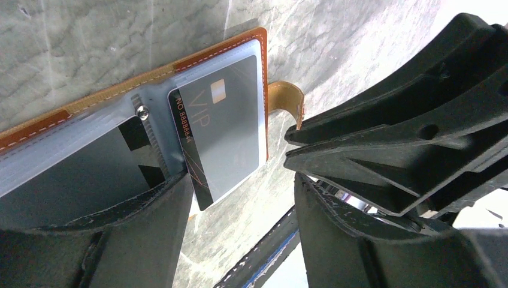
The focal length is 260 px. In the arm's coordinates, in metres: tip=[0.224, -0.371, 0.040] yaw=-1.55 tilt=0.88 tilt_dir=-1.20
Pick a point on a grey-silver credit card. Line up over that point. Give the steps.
Grey-silver credit card: pixel (214, 103)
Spot straight below the gripper: (224, 164)
Offset right in the picture ≈ -0.005 m
Offset up in the picture ≈ 0.043 m
Picture right, in the arm's axes = (cos(yaw), sin(yaw)) = (cos(-1.55), sin(-1.55)) = (0.021, -1.000)
Picture up, in the arm's axes = (-sin(yaw), cos(yaw)) = (1.000, 0.021)
Move = offset right × picture right + offset up × picture up = -0.005 × (0.021, -1.000) + 0.043 × (1.000, 0.021) = (0.043, 0.006) m
Target = tip + move = (0.224, -0.371) + (0.043, 0.006) = (0.267, -0.365) m
Length of the move = √(0.043² + 0.006²) = 0.043 m
Already lined up (within 0.02 m)? 0.043 ≥ 0.02, so no
